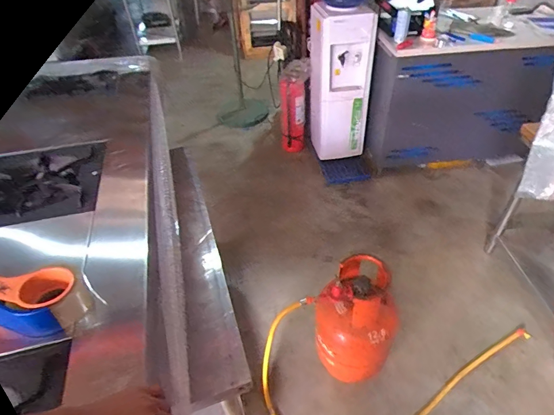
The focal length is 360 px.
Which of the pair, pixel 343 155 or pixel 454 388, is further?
pixel 343 155

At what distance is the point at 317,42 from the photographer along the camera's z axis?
2.388 meters

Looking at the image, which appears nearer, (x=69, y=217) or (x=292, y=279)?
(x=69, y=217)

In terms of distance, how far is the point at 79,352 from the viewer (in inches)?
23.46

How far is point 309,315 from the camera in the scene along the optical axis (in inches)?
73.08

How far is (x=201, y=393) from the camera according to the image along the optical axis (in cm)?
80.0

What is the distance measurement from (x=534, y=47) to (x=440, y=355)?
184.4 cm

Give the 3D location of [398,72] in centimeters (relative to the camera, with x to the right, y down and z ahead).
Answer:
(73.6, -81.3, 215.2)

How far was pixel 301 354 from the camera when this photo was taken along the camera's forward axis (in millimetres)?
1739

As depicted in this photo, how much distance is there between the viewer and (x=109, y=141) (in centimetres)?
109.6

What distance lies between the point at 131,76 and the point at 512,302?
232.5 cm

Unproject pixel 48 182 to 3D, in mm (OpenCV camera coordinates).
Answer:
(-589, -65, 991)

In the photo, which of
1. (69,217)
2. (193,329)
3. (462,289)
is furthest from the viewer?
(462,289)

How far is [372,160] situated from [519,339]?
1620 mm

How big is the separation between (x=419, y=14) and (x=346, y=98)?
679 mm

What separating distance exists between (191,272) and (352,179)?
6.802 feet

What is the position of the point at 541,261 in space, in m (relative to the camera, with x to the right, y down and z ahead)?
(1.465, 0.297, 1.919)

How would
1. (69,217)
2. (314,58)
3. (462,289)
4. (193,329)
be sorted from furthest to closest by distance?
(314,58) > (462,289) > (193,329) > (69,217)

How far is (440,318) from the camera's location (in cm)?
184.7

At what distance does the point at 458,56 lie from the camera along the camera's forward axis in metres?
2.128

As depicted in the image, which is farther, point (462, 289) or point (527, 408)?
point (462, 289)

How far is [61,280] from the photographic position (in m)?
0.639

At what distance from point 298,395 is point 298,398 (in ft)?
0.042
